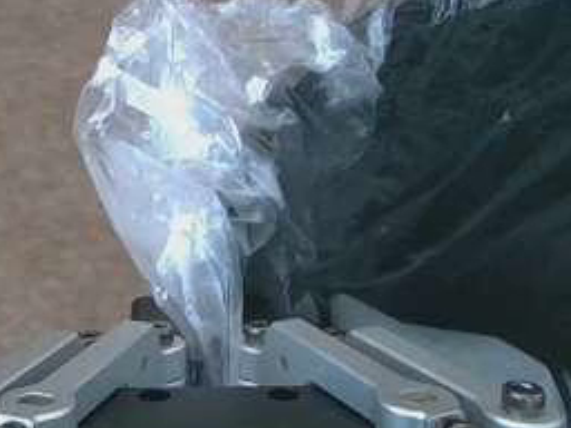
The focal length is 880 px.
Which is the more faraway one, point column 137, row 130 or point column 487, row 30?

Point column 487, row 30.

Kindly provide the distance between point column 39, row 168 and point column 137, row 130. A rough figure will do.

42 cm.

Compare point column 344, row 45 with point column 39, row 168: which one is closer to the camera?

Point column 344, row 45.

which is nearer, point column 525, row 54 or point column 72, row 201

Point column 525, row 54.

Is the gap between the camera and point column 473, row 96 smaller than 9.5 cm? Yes or no?

No.

How far would I have to move to get from point column 72, row 201 to point column 487, row 30 in a straight line? A rough figure will do.

41 cm.

